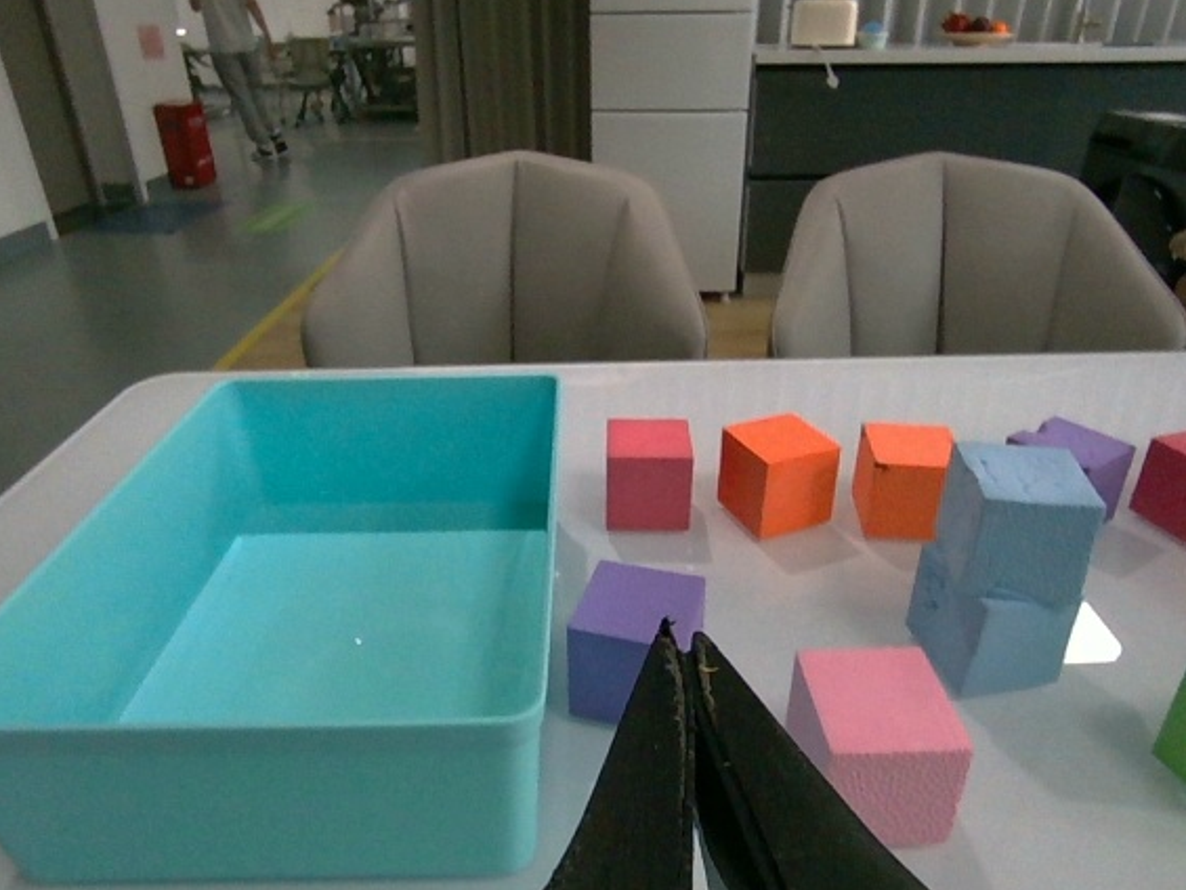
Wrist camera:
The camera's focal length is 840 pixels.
Prompt: Suppose you stand behind the camera facing the same way. Which shoulder, left or right, is the blue block seen at (x=1019, y=515) farther from?
[a] left
[b] right
Response: [a]

Prompt: If air were blown at the blue block seen at (x=1019, y=515) from the photo's middle outward, which way would the blue block seen at (x=1019, y=515) be pushed, right or left?
[a] right
[b] left
Response: [a]

